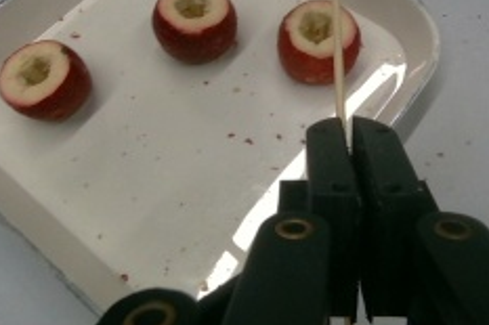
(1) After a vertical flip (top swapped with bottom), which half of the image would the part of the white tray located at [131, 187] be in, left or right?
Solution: left
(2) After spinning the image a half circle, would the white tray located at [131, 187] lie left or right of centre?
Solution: right
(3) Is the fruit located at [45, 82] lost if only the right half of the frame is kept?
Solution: yes
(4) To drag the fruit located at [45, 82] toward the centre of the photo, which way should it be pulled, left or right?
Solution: right
